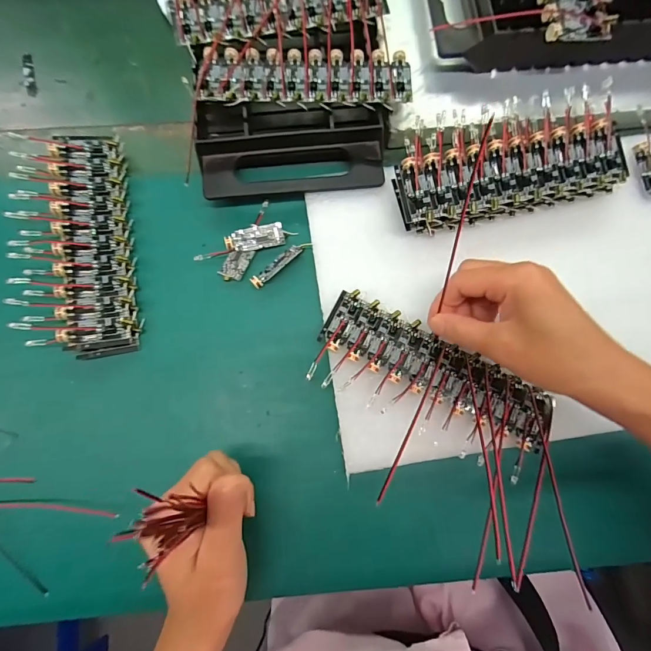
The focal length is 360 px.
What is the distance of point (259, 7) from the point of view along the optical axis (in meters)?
0.275

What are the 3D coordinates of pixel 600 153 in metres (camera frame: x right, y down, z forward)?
(0.197, -0.123, 0.256)

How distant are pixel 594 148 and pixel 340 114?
0.193 m

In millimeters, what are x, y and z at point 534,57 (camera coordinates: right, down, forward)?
(159, -204, 272)

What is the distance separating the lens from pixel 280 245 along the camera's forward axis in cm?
27.2

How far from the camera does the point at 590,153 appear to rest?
10.05 inches

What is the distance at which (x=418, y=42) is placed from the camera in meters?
0.294

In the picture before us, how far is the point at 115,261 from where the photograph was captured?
26.0cm

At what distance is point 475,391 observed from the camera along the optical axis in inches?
9.62

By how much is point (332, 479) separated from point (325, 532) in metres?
0.034

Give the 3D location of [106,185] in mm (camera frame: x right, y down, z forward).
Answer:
(-166, -105, 270)

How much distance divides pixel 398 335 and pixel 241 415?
0.125 m

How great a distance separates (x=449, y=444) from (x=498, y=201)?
17.0 cm

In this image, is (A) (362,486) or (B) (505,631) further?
(B) (505,631)

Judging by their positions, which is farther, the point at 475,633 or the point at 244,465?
the point at 475,633

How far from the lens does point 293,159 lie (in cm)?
27.5

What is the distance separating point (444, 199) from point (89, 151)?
10.54 inches

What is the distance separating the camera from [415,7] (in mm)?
299

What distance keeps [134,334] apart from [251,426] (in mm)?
107

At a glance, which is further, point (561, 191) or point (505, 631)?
point (505, 631)

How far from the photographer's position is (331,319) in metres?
0.251
